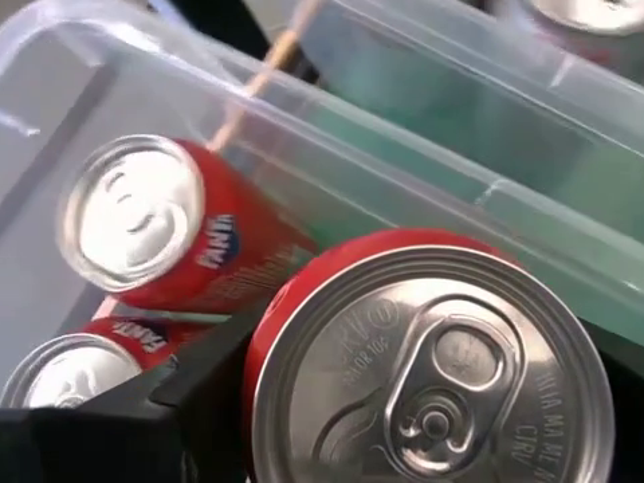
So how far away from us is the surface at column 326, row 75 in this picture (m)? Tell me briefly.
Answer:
I'd say 0.285 m.
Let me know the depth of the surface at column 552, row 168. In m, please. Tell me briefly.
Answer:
Looks like 0.236 m.
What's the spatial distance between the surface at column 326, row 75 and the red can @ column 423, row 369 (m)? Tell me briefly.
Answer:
roughly 0.253 m
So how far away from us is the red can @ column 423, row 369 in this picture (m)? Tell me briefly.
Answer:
Its depth is about 0.067 m.
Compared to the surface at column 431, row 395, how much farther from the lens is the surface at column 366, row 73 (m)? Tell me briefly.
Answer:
Roughly 0.211 m farther from the camera.
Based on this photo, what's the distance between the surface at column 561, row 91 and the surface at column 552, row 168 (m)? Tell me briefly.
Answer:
Best guess: 0.047 m.
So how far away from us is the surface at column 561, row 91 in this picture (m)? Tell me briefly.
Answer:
It's 0.241 m away.
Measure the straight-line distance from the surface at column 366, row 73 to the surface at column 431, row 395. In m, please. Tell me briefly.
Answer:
That's roughly 0.249 m.
